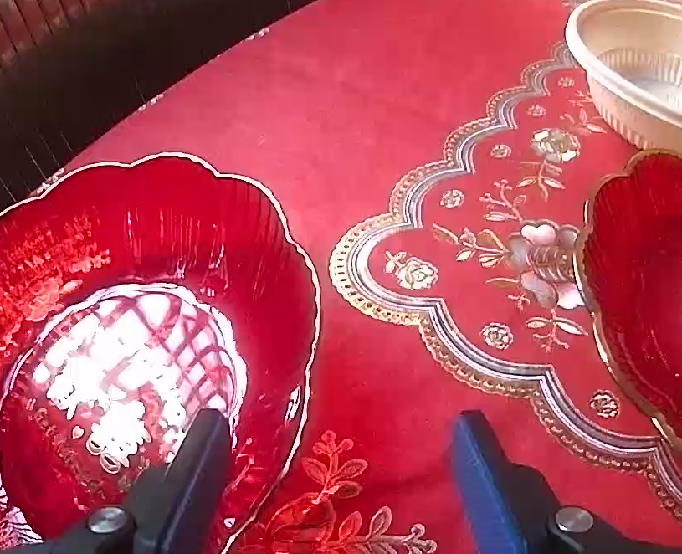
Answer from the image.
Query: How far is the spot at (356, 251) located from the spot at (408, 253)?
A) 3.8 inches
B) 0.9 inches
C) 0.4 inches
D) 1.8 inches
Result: B)
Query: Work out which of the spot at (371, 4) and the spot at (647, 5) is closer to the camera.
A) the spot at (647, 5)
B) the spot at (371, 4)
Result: A)
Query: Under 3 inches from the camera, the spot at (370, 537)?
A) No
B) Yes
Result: A)
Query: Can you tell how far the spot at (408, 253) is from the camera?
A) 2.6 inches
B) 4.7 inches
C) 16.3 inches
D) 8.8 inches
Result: D)
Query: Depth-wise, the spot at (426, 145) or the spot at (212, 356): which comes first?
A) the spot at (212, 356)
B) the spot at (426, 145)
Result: A)
